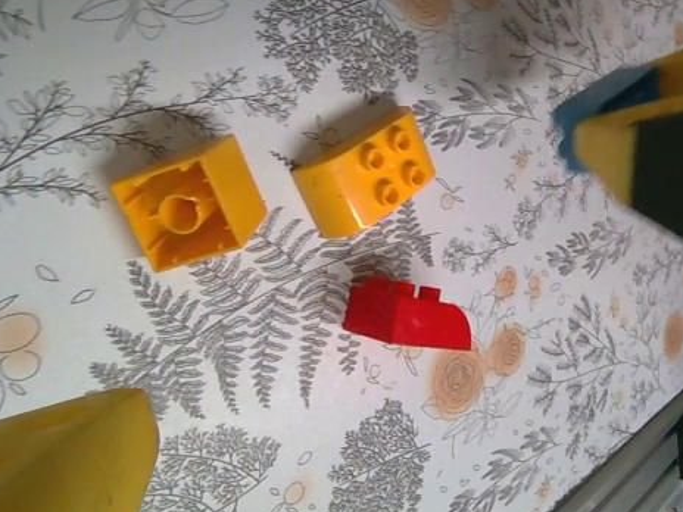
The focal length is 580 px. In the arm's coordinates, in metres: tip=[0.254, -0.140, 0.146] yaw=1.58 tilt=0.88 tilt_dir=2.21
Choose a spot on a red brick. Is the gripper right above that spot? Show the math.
Red brick: at (405, 312)
Where the gripper would land: (157, 312)
Offset right in the picture ~ 0.083 m
Offset up in the picture ~ -0.007 m
Picture right, in the arm's axes = (cos(yaw), sin(yaw)) = (cos(1.58), sin(1.58)) = (-0.009, 1.000)
Picture up, in the arm's axes = (-sin(yaw), cos(yaw)) = (-1.000, -0.009)
Move = offset right * picture right + offset up * picture up = 0.083 * (-0.009, 1.000) + (-0.007) * (-1.000, -0.009) = (0.006, 0.083) m
Goal = tip + move = (0.254, -0.140) + (0.006, 0.083) = (0.260, -0.057) m
Length of the move = sqrt(0.006**2 + 0.083**2) = 0.083 m
Lined up (within 0.02 m)? 0.083 >= 0.02, so no
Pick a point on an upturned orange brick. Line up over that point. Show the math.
Upturned orange brick: at (190, 202)
Where the gripper would land: (157, 312)
Offset right in the picture ~ 0.003 m
Offset up in the picture ~ 0.037 m
Picture right, in the arm's axes = (cos(yaw), sin(yaw)) = (cos(1.58), sin(1.58)) = (-0.009, 1.000)
Picture up, in the arm's axes = (-sin(yaw), cos(yaw)) = (-1.000, -0.009)
Move = offset right * picture right + offset up * picture up = 0.003 * (-0.009, 1.000) + 0.037 * (-1.000, -0.009) = (-0.037, 0.003) m
Goal = tip + move = (0.254, -0.140) + (-0.037, 0.003) = (0.217, -0.137) m
Length of the move = sqrt((-0.037)**2 + 0.003**2) = 0.037 m
Lined up before moving (within 0.02 m)? 0.037 >= 0.02, so no
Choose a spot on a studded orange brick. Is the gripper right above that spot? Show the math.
Studded orange brick: at (367, 172)
Where the gripper would land: (157, 312)
Offset right in the picture ~ 0.072 m
Offset up in the picture ~ 0.048 m
Picture right, in the arm's axes = (cos(yaw), sin(yaw)) = (cos(1.58), sin(1.58)) = (-0.009, 1.000)
Picture up, in the arm's axes = (-sin(yaw), cos(yaw)) = (-1.000, -0.009)
Move = offset right * picture right + offset up * picture up = 0.072 * (-0.009, 1.000) + 0.048 * (-1.000, -0.009) = (-0.049, 0.072) m
Goal = tip + move = (0.254, -0.140) + (-0.049, 0.072) = (0.205, -0.068) m
Length of the move = sqrt((-0.049)**2 + 0.072**2) = 0.087 m
Lined up (within 0.02 m)? 0.087 >= 0.02, so no
